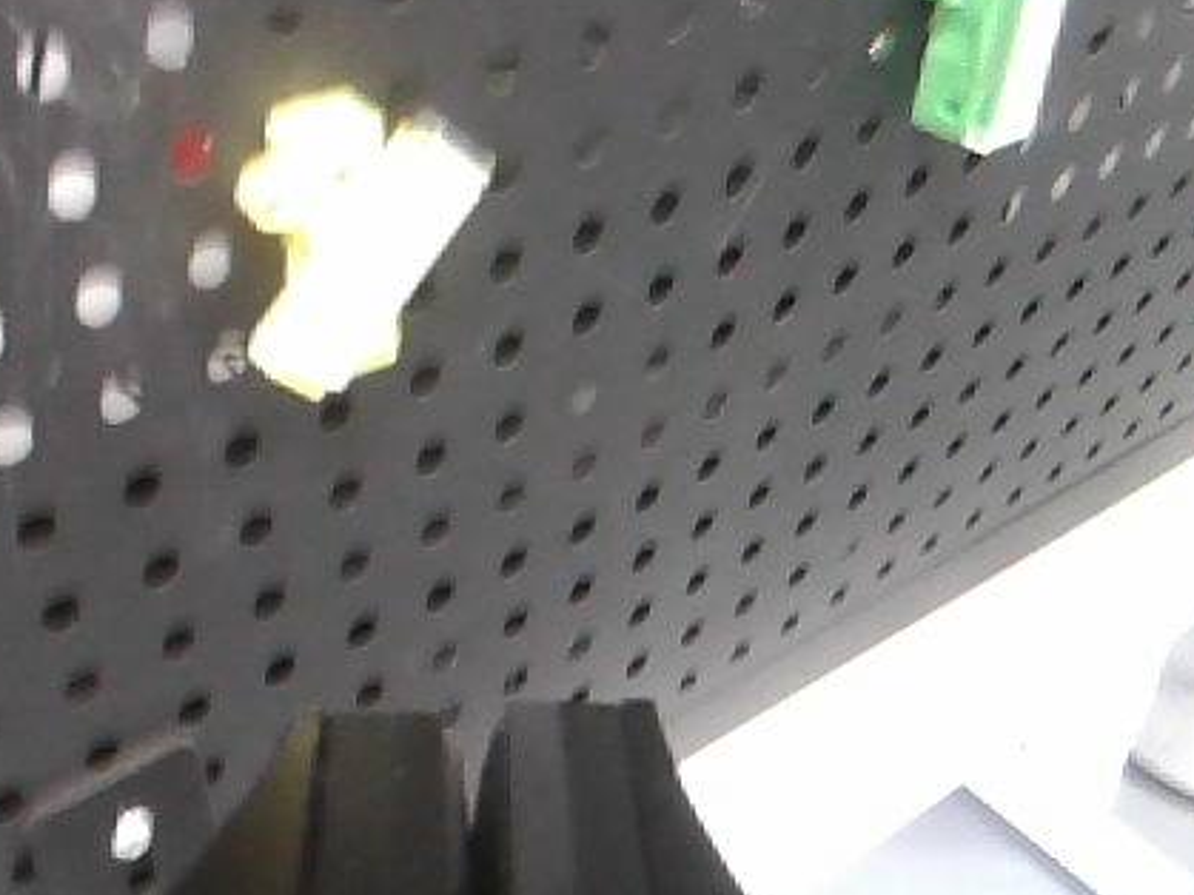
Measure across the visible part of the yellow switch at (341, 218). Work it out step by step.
True size ≈ 3.9 cm
Opposite edges: (259, 372), (391, 126)
Apparent size = √((391 − 259)² + (372 − 126)²) = 279 px
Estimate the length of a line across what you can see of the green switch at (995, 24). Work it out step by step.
True size ≈ 2.1 cm
Opposite edges: (932, 9), (1059, 41)
Apparent size = √((1059 − 932)² + (41 − 9)²) = 131 px
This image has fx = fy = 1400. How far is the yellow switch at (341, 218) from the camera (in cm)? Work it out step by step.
Distance from the camera = focal length × true size / apparent size = 1400 × 3.9 / 279 = 19.6 cm
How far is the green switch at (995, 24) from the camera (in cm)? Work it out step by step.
Distance from the camera = focal length × true size / apparent size = 1400 × 2.1 / 131 = 22.4 cm
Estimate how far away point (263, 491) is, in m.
0.216
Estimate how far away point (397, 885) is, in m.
0.085
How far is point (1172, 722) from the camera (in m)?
1.430
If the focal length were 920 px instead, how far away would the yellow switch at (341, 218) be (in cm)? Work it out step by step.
Distance from the camera = focal length × true size / apparent size = 920 × 3.9 / 279 = 12.9 cm
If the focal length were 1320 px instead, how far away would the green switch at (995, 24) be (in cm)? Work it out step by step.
Distance from the camera = focal length × true size / apparent size = 1320 × 2.1 / 131 = 21.2 cm
